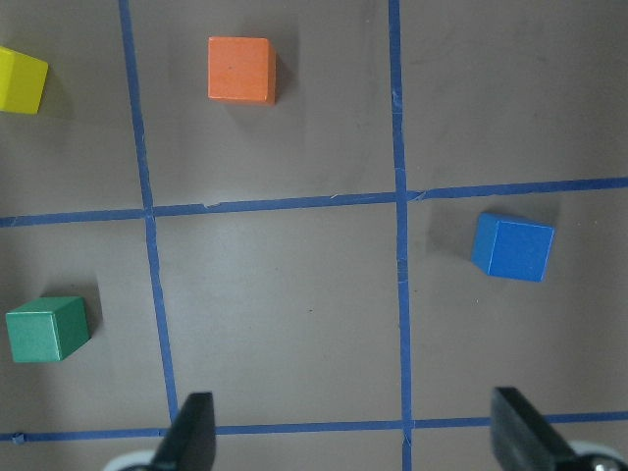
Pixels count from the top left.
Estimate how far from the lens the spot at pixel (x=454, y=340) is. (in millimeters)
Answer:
458 mm
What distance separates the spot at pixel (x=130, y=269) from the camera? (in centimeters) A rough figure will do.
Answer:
46 cm
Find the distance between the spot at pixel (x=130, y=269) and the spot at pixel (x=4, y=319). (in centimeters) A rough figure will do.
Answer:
15 cm
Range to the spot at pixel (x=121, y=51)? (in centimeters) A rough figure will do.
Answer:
42 cm
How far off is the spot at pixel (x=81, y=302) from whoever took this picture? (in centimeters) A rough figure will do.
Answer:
46 cm
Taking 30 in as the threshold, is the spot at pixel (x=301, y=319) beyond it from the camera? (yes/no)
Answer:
No
